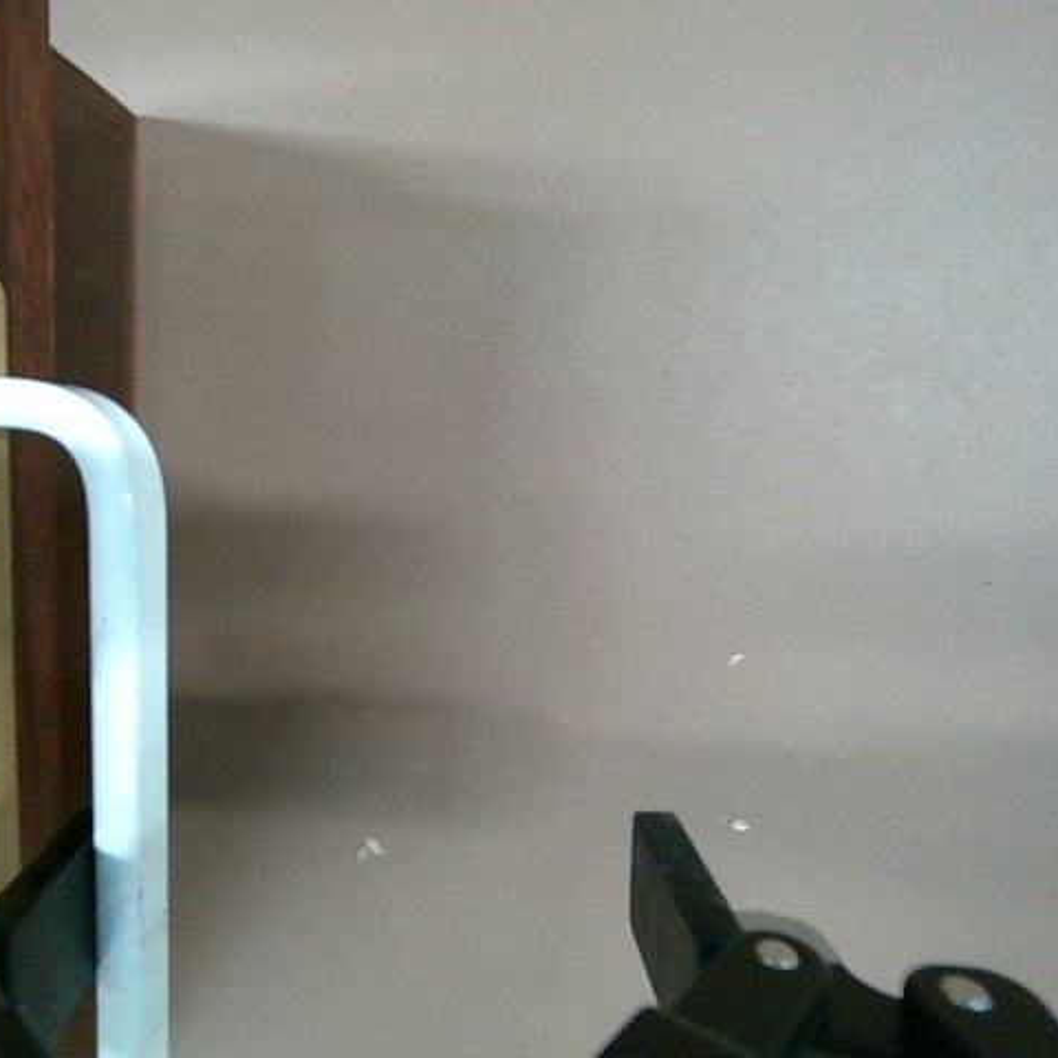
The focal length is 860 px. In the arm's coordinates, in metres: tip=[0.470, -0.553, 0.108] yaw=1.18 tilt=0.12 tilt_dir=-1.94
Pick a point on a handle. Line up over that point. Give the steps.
Handle: at (131, 706)
Going straight down, the gripper lands at: (447, 694)
Offset right in the picture: about -0.031 m
Offset up in the picture: about 0.040 m
Picture right, in the arm's axes = (cos(yaw), sin(yaw)) = (cos(1.18), sin(1.18)) = (0.381, 0.925)
Picture up, in the arm's axes = (-sin(yaw), cos(yaw)) = (-0.925, 0.381)
Move = offset right * picture right + offset up * picture up = -0.031 * (0.381, 0.925) + 0.040 * (-0.925, 0.381) = (-0.049, -0.013) m
New position = tip + move = (0.470, -0.553) + (-0.049, -0.013) = (0.421, -0.566) m
Length of the move = sqrt((-0.049)^2 + (-0.013)^2) = 0.051 m
Lined up before the move (within 0.02 m)? 0.051 >= 0.02, so no
